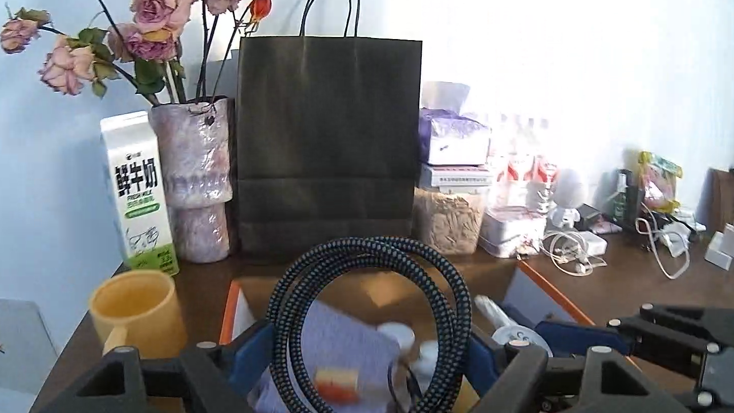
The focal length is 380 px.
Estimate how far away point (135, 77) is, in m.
0.407
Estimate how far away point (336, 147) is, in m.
0.511
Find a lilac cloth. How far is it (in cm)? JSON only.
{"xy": [352, 351], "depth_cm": 30.9}
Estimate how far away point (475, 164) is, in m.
0.532
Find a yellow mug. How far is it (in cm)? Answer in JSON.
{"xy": [136, 318], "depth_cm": 28.4}
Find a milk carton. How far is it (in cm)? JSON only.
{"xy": [139, 194], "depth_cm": 42.7}
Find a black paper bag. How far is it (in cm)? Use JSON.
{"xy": [326, 138], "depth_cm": 50.6}
